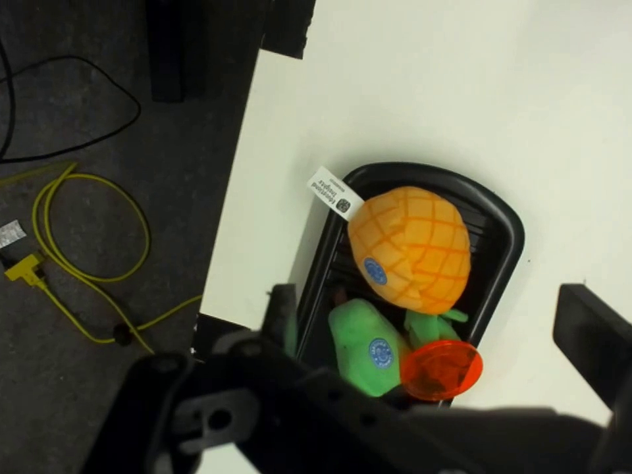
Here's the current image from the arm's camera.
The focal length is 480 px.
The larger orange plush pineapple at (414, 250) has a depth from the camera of 12.4 inches.
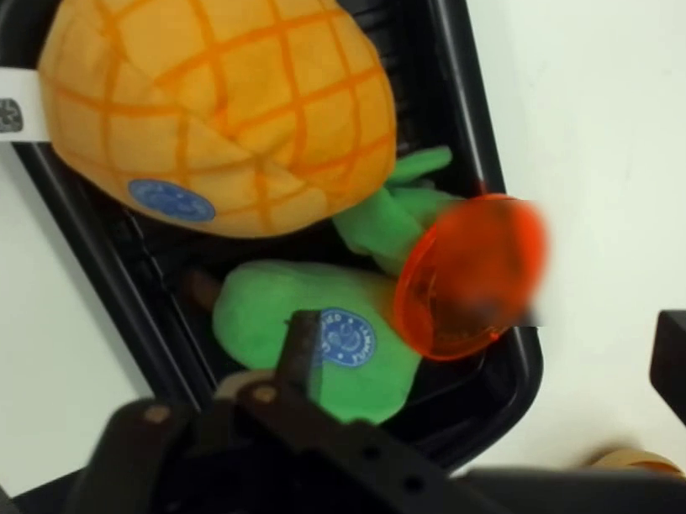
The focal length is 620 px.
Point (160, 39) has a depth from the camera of 5.3 inches.
